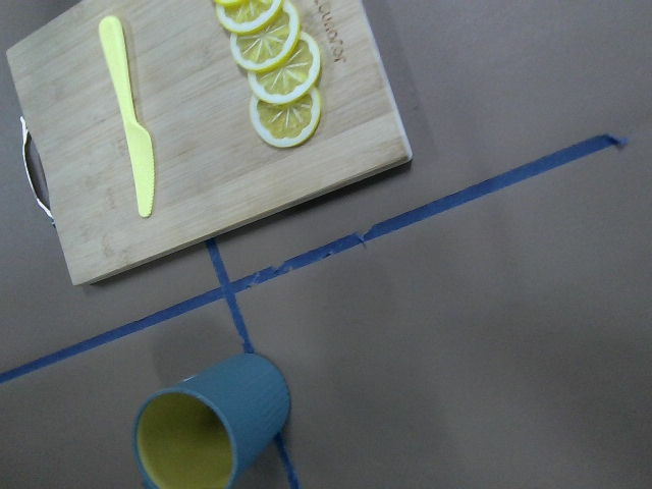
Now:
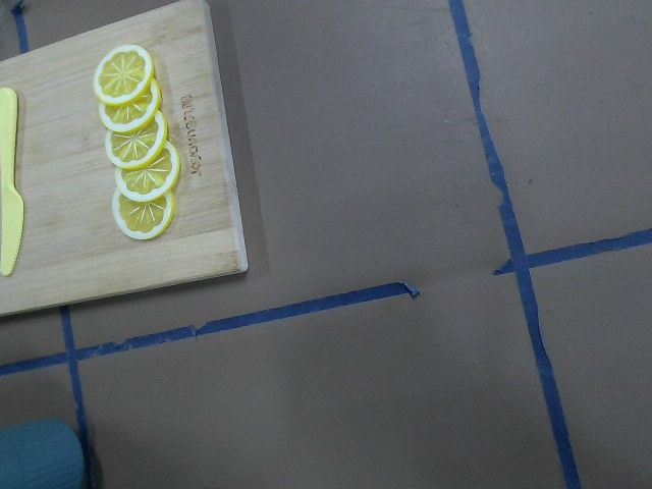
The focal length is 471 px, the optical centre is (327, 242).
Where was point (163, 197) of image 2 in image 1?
[308, 93]
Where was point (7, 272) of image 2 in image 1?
[146, 213]
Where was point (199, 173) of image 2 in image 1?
[343, 59]
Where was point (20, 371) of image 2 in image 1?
[175, 315]
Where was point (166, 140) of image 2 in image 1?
[300, 29]
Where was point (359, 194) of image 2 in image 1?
[534, 45]
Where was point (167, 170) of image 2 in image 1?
[308, 63]
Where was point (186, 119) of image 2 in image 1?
[318, 2]
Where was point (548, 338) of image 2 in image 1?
out of view
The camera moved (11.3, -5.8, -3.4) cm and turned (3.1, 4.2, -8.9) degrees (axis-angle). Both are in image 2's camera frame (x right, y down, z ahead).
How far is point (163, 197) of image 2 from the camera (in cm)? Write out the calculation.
Same point in image 1: (308, 93)
Lens distortion: small
With the camera's turn undone = (308, 93) rotated by (-3.1, -4.2, 8.9) degrees = (295, 116)
Disparity in x = 295 - 163 = 132 px
Pixels from centre = 295 - 327 = -32 px
Depth = (focal length * move right - pixels from centre * move ahead) / disparity = (471 * 11.3 - (-32) * (-3.4)) / 132 = (5322.3 - 108.8) / 132 = 5213.5 / 132 = 39.5 cm
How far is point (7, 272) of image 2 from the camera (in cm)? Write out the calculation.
Same point in image 1: (146, 213)
Lens distortion: small
With the camera's turn undone = (146, 213) rotated by (-3.1, -4.2, 8.9) degrees = (111, 207)
Disparity in x = 111 - 7 = 104 px
Pixels from centre = 111 - 327 = -216 px
Depth = (focal length * move right - pixels from centre * move ahead) / disparity = (471 * 11.3 - (-216) * (-3.4)) / 104 = (5322.3 - 734.4) / 104 = 4587.9 / 104 = 44.1 cm
